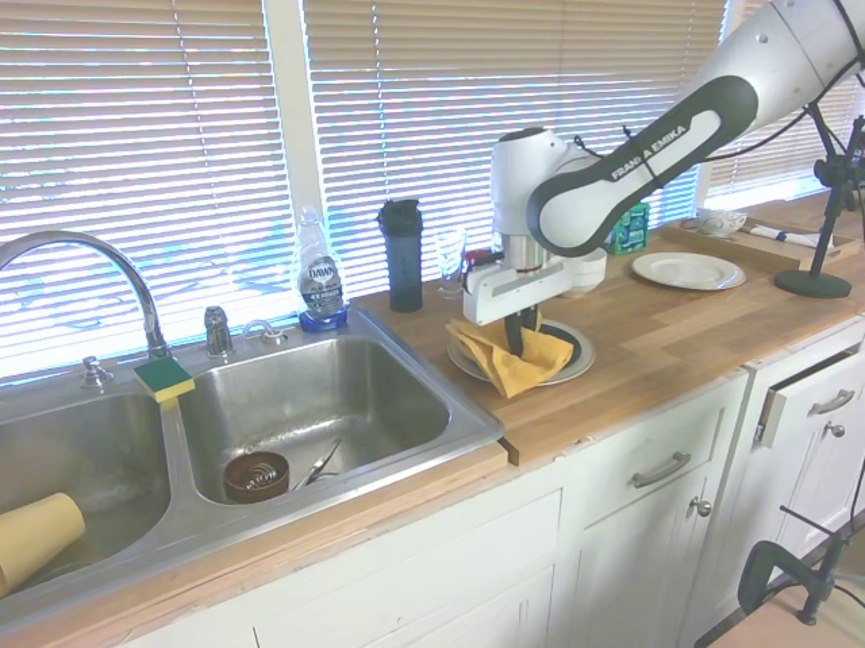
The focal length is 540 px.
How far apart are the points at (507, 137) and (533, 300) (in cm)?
24.8
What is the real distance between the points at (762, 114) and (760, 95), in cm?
2.0
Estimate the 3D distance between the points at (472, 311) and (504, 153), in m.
0.22
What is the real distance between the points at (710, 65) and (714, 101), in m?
0.05
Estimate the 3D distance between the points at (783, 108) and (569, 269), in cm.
35.3
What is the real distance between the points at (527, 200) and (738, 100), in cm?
26.1
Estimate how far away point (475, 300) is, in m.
0.76
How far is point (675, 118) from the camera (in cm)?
55.1
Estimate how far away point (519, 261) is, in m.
0.76
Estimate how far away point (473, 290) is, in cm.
76.1
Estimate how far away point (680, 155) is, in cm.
56.2
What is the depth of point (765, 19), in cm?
53.4
